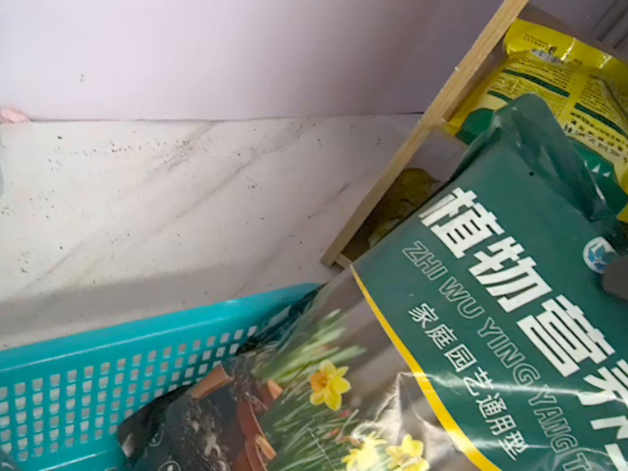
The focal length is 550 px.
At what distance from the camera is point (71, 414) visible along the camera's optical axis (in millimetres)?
321

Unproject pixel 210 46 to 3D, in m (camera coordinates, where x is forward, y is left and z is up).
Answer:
(0.566, 0.105, 0.177)

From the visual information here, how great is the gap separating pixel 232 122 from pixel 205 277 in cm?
21.8

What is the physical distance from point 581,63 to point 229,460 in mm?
409

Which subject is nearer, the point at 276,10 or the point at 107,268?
the point at 107,268

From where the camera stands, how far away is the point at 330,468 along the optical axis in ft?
0.941

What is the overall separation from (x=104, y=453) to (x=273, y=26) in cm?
41.9

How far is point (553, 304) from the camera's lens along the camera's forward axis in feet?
1.026

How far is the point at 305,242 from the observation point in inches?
22.98

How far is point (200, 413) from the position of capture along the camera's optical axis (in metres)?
0.321

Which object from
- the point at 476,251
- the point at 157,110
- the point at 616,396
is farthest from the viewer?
the point at 157,110

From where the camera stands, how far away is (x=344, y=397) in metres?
0.296

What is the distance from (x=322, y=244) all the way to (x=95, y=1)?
30.6 cm

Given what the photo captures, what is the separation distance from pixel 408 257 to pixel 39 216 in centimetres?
32.7

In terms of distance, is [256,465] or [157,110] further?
[157,110]

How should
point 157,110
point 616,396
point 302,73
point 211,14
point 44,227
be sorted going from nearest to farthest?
point 616,396 < point 44,227 < point 211,14 < point 157,110 < point 302,73

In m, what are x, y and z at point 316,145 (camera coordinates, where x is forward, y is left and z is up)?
(0.689, 0.004, 0.097)

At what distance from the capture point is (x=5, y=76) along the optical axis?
0.478 meters

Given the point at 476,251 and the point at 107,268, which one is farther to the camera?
the point at 107,268

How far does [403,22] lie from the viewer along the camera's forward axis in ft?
2.184

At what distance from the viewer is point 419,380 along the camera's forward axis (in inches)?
11.63

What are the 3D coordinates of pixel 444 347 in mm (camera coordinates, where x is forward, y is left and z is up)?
(302, -59, -53)

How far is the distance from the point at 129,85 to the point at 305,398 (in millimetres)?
383
